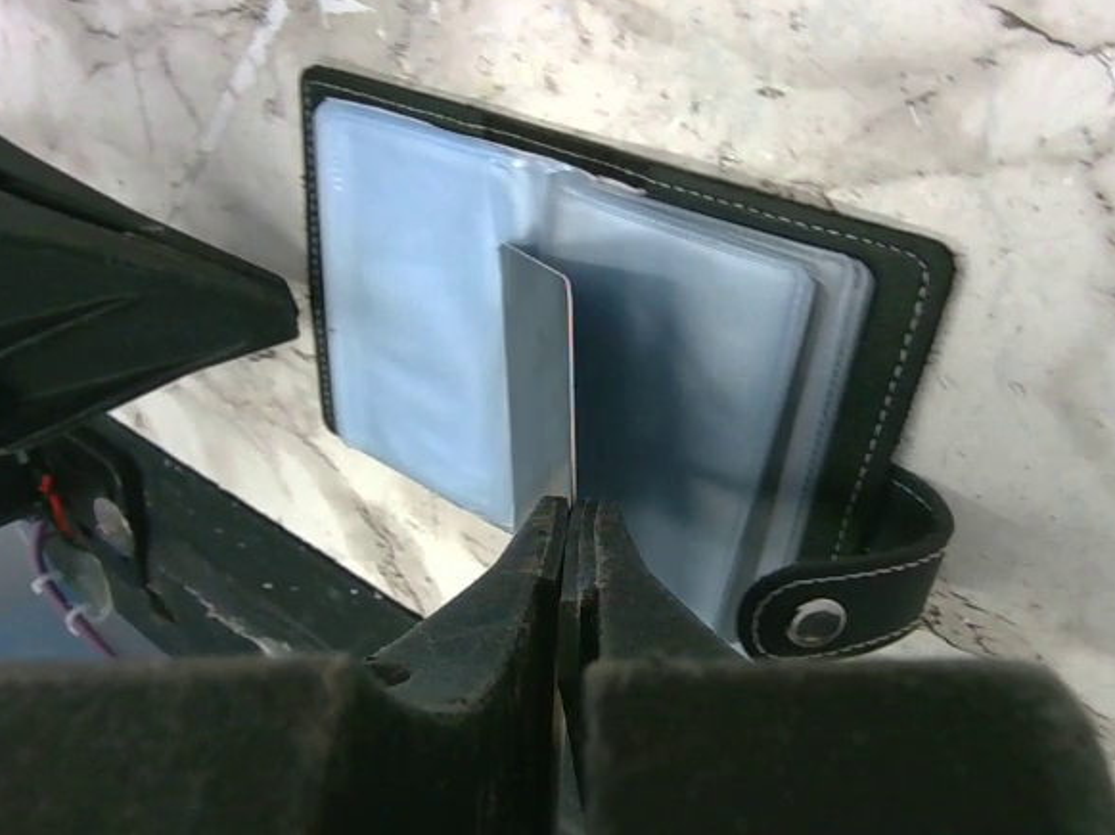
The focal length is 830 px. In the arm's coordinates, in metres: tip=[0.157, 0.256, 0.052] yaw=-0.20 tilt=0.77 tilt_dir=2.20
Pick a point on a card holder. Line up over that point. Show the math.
Card holder: at (786, 475)
Where the gripper would land: (659, 461)
Gap right in the picture ≈ 0.026 m
Gap up in the picture ≈ 0.002 m
Picture right, in the arm's axes = (cos(yaw), sin(yaw)) = (cos(-0.20), sin(-0.20)) = (0.980, -0.199)
Picture up, in the arm's axes = (-sin(yaw), cos(yaw)) = (0.199, 0.980)
Move = gap right × picture right + gap up × picture up = 0.026 × (0.980, -0.199) + 0.002 × (0.199, 0.980) = (0.026, -0.003) m
Goal = tip + move = (0.157, 0.256) + (0.026, -0.003) = (0.183, 0.253) m
Distance to move = √(0.026² + (-0.003)²) = 0.026 m
Already lined up (within 0.02 m)? 0.026 ≥ 0.02, so no
